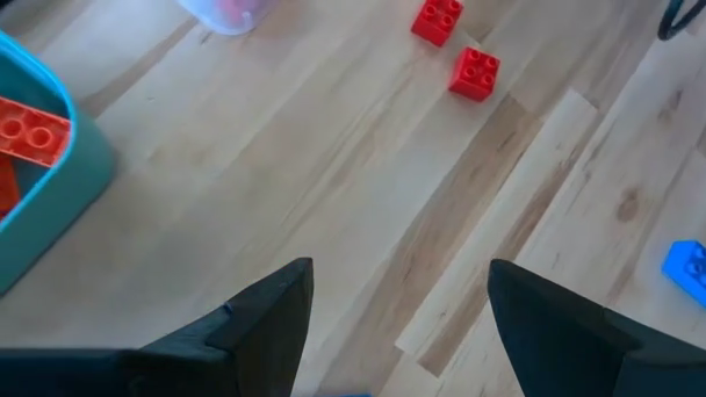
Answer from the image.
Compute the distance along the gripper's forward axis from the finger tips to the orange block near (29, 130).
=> 0.143 m
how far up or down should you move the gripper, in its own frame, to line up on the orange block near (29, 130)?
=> up: 0.024 m
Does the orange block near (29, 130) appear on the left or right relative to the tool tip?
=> left
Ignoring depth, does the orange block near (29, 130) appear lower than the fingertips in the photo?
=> no
